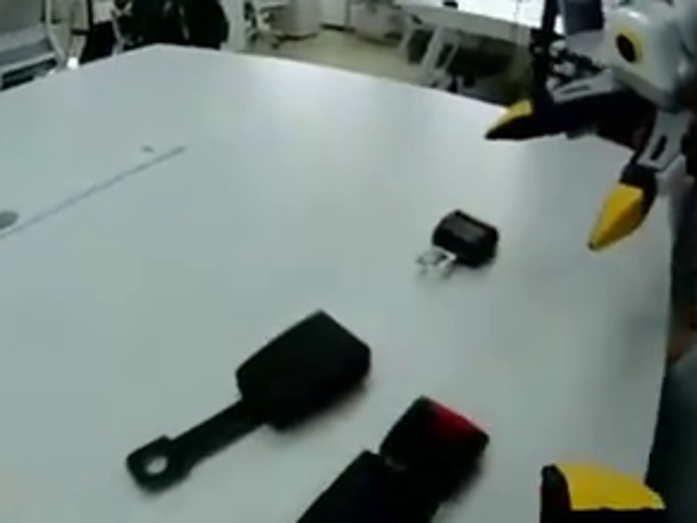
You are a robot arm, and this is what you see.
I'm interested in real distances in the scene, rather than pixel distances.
* **straight-line distance pixel <29, 244> to pixel <390, 318>:** 0.332 meters
* **pixel <593, 447> distance from viewpoint:** 0.291 meters
* **pixel <101, 514> camera range:** 0.226 meters
* **depth reading for pixel <557, 383>:** 0.334 meters
* **farther from lens, pixel <48, 419> or pixel <390, 318>:** pixel <390, 318>
* **pixel <29, 244> z-depth:** 0.403 meters
* **pixel <56, 321> z distance from camera:** 0.334 meters
